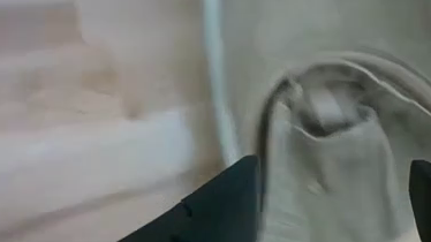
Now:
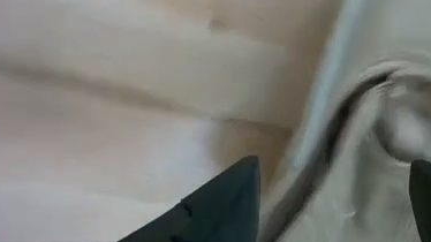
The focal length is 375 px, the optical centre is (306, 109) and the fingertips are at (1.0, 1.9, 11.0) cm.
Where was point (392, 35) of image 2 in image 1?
[272, 47]
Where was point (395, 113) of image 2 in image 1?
[309, 100]
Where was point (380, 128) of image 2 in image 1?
[305, 117]
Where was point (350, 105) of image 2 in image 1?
[267, 116]
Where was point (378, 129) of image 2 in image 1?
[303, 120]
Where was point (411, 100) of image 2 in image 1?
[317, 82]
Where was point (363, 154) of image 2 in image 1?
[299, 145]
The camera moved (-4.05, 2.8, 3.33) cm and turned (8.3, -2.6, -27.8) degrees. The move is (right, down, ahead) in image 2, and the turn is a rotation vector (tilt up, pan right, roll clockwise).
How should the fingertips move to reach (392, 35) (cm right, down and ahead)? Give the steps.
Match in image 1: (272, 47)
Lens distortion: small
Corrected for the turn = (272, 47) rotated by (-8.3, 2.6, 27.8) degrees = (308, 95)
Shift in x = 308 - 392 = -84 px
Pixels from centre = 308 - 306 = 2 px
Depth = (focal length × move right - pixels from centre × move ahead) / shift = (375 × (-4.05) - 2 × 3.33) / (-84) = (-1518.75 - 6.66) / (-84) = -1525.41 / (-84) = 18.2 cm
Right of the camera = (x - centre x) × depth / focal length = (392 - 306) × 18.2 / 375 = 4.2 cm
Down from the camera = (y - centre y) × depth / focal length = (35 - 109) × 18.2 / 375 = -3.6 cm
Offset = (right, down, depth) - fingertips = (4.2, -3.6, 18.2) - (1.0, 1.9, 11.0) = (3.2, -5.5, 7.2) cm
Would the fingertips close on that exact spot? no
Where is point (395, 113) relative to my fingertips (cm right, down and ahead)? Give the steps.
Match in image 1: (309, 100)
Lens distortion: small
Corrected for the turn = (309, 100) rotated by (-8.3, 2.6, 27.8) degrees = (316, 159)
Shift in x = 316 - 395 = -79 px
Pixels from centre = 316 - 306 = 10 px
Depth = (focal length × move right - pixels from centre × move ahead) / shift = (375 × (-4.05) - 10 × 3.33) / (-79) = (-1518.75 - 33.3) / (-79) = -1552.05 / (-79) = 19.6 cm
Right of the camera = (x - centre x) × depth / focal length = (395 - 306) × 19.6 / 375 = 4.7 cm
Down from the camera = (y - centre y) × depth / focal length = (113 - 109) × 19.6 / 375 = 0.2 cm
Offset = (right, down, depth) - fingertips = (4.7, 0.2, 19.6) - (1.0, 1.9, 11.0) = (3.7, -1.7, 8.6) cm
Would the fingertips close on that exact spot? no
